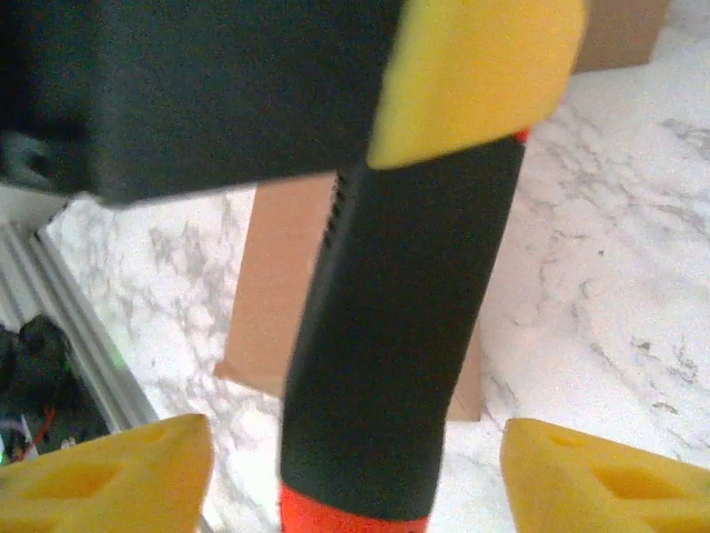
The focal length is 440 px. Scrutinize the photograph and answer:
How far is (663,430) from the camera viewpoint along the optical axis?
0.307 m

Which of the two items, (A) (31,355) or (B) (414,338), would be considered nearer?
(B) (414,338)

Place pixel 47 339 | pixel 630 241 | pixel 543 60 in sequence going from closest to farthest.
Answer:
pixel 543 60 → pixel 630 241 → pixel 47 339

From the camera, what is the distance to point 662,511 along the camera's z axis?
0.202 feet

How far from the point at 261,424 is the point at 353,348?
35.5cm

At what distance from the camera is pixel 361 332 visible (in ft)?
0.257

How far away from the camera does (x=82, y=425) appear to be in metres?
0.457

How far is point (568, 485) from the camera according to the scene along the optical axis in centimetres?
7.1

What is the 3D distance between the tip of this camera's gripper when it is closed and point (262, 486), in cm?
33.0

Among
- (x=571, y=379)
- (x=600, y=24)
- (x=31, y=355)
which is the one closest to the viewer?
(x=571, y=379)

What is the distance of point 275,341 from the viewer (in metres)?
0.242

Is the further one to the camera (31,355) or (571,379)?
(31,355)

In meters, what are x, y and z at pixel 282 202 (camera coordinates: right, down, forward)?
(-0.047, -0.044, 0.285)

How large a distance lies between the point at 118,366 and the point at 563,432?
500mm

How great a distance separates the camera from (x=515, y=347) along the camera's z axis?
1.185 ft

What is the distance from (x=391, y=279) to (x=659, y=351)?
34.4cm

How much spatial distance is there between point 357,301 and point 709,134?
459 millimetres

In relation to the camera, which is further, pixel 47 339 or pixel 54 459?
pixel 47 339

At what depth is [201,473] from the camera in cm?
9.6

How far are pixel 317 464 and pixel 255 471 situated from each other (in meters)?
0.340

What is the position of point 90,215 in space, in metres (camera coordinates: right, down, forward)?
(-0.366, -0.075, 0.600)

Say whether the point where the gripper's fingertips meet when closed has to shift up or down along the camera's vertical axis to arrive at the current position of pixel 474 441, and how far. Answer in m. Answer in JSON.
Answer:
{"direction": "down", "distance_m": 0.098}

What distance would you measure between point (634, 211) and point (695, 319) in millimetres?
102

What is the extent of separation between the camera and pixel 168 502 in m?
0.079

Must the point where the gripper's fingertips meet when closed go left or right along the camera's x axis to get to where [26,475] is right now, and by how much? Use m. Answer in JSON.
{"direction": "left", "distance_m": 0.052}

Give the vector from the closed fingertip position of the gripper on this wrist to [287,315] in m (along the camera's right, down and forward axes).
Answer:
(-0.038, -0.010, 0.154)

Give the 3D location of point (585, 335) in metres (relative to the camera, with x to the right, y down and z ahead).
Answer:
(0.185, 0.053, 0.348)
